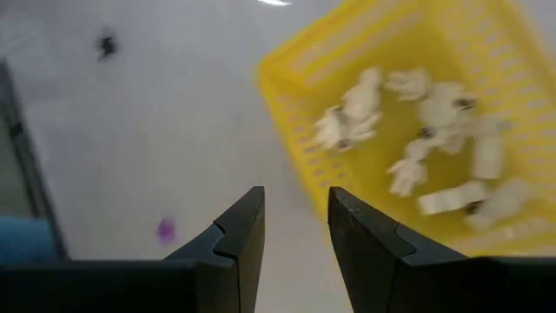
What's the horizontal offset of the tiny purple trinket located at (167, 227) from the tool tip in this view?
left 0.110 meters

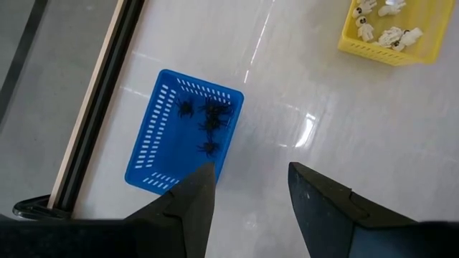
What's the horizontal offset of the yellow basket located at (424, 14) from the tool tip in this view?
right 0.249 meters

